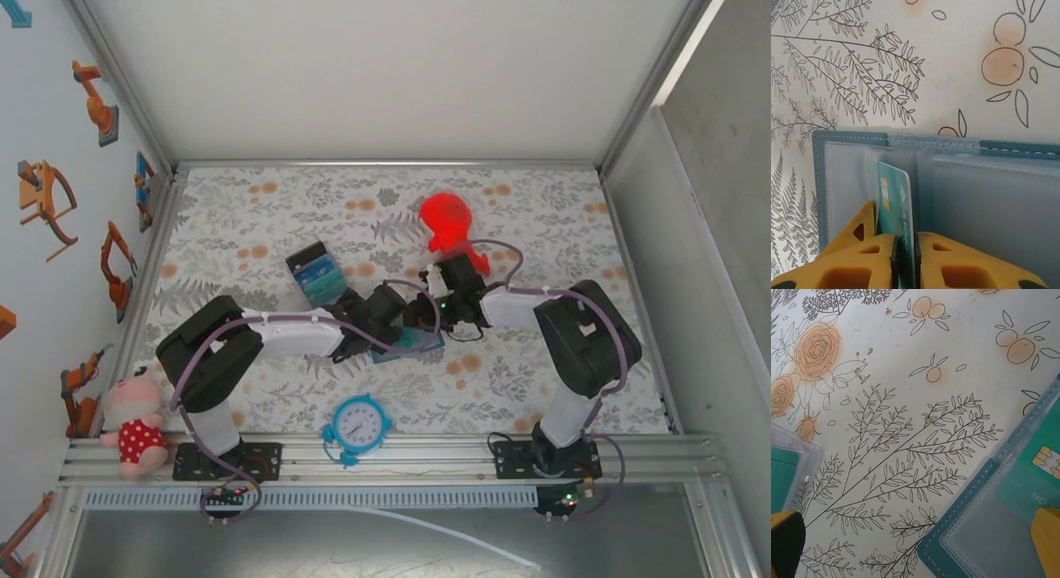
Q1. Please report the distance between the fingertips and the teal credit card seen at <894, 200>. [cm] Leave out the unit.
A1. 1.6

